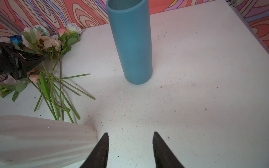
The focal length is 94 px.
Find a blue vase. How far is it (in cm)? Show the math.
Position in the image: (131, 43)
Endpoints: (114, 42), (151, 40)
Apparent span = sqrt((151 - 114)**2 + (42 - 40)**2) = 37 px
Physical span ~ 8.0 cm
Distance = focal length * physical span / apparent span = 94 * 8.0 / 37 = 20.3 cm
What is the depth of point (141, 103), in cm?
30.1
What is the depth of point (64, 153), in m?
0.172
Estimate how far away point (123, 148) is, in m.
0.257
